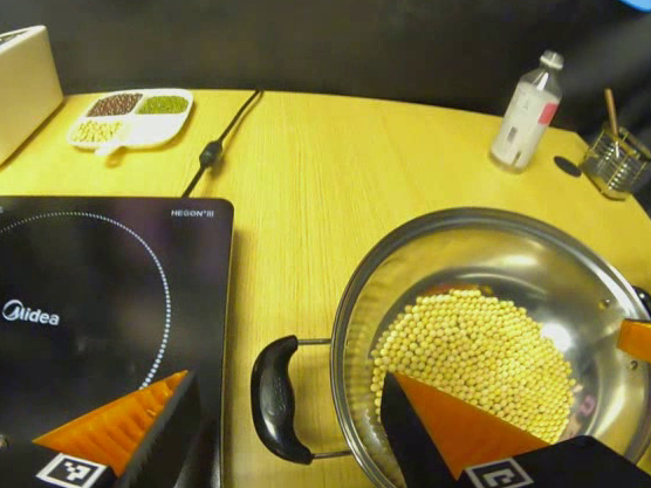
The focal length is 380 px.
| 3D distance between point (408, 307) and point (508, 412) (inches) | 4.8 |
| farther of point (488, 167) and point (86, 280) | point (488, 167) |
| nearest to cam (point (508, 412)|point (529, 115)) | point (508, 412) |
